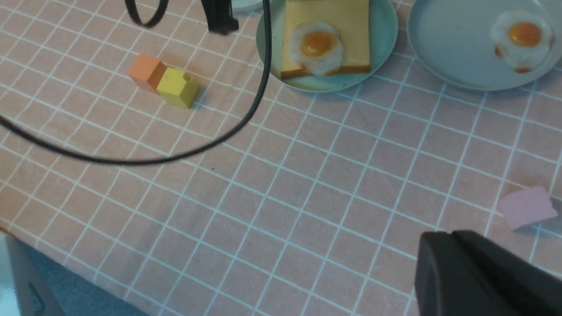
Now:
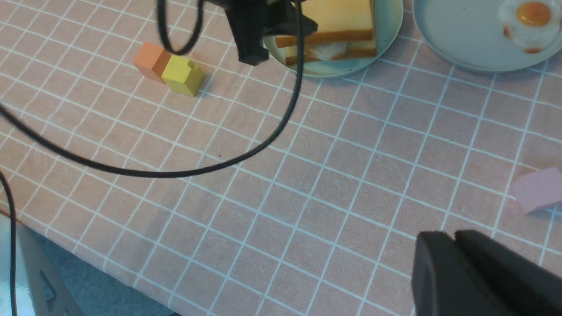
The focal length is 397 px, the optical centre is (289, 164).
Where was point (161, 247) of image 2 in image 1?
[152, 261]
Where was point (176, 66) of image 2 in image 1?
[171, 78]
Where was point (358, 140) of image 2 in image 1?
[350, 155]
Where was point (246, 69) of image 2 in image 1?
[241, 81]
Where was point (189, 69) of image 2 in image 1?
[185, 82]
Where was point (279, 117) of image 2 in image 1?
[272, 131]
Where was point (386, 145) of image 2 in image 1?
[377, 161]
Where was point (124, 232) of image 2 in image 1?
[116, 245]
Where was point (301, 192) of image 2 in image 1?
[294, 206]
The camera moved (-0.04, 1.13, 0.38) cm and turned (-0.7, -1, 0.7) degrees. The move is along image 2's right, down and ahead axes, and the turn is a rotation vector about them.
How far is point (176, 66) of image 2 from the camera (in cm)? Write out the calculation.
Match in image 1: (171, 78)
Lens distortion: small
With the camera's turn undone = (171, 78) rotated by (0.7, 1, -0.7) degrees = (177, 75)
Shift in y = 75 − 66 = 9 px, too small to triangulate
Estimated depth ≈ 51.5 cm
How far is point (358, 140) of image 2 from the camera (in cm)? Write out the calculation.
Match in image 1: (350, 155)
Lens distortion: small
With the camera's turn undone = (350, 155) rotated by (0.7, 1, -0.7) degrees = (357, 149)
Shift in y = 149 − 140 = 9 px, too small to triangulate
Estimated depth ≈ 47.2 cm
